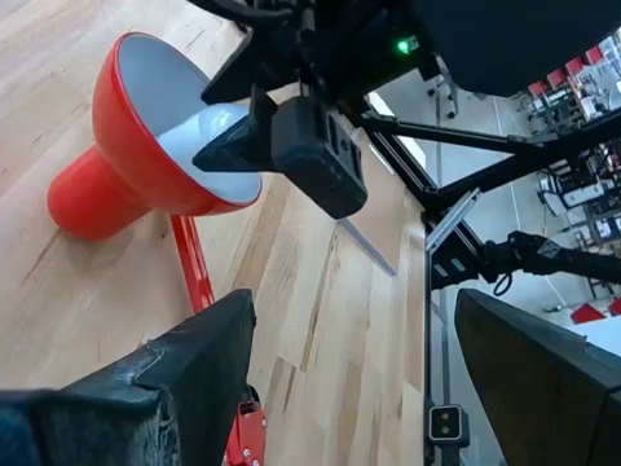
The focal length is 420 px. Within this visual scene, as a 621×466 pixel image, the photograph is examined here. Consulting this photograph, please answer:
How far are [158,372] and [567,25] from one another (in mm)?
139

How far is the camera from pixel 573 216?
4261 millimetres

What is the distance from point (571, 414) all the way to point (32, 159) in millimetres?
361

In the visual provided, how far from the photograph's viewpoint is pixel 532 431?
0.074 meters

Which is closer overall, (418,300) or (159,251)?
(159,251)

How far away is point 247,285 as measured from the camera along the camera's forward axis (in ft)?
1.398

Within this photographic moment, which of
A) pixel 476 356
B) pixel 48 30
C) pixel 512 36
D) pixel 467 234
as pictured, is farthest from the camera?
pixel 467 234

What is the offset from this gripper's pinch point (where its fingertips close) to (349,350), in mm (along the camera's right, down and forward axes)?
(35, 123, 401)

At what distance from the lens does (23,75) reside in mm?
333

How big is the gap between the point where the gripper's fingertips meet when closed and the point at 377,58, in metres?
0.144

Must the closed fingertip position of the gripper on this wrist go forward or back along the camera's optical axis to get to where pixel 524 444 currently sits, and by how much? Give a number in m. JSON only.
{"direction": "back", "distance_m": 0.032}

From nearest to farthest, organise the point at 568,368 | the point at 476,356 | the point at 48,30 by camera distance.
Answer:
the point at 568,368, the point at 476,356, the point at 48,30

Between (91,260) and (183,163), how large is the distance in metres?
0.132

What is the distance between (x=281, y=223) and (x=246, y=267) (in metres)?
0.087

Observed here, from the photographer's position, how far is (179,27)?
49.1 cm

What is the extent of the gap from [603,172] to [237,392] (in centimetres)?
520.4

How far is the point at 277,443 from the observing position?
1.258ft

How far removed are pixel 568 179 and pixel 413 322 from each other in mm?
4664

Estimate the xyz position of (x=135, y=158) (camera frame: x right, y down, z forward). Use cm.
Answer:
(-9.4, -4.0, 22.9)

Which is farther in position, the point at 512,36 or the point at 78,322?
the point at 78,322

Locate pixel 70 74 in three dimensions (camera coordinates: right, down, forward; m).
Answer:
(-0.205, -0.136, 0.363)

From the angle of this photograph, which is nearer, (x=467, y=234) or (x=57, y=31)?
(x=57, y=31)

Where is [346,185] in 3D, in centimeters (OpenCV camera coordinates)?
(1.6, -2.1, 18.7)

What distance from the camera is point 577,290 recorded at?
400.1cm

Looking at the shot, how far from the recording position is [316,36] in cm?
20.2

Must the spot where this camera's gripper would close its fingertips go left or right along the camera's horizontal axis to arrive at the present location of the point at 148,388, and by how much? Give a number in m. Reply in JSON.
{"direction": "left", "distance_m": 0.036}

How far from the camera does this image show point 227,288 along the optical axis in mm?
405
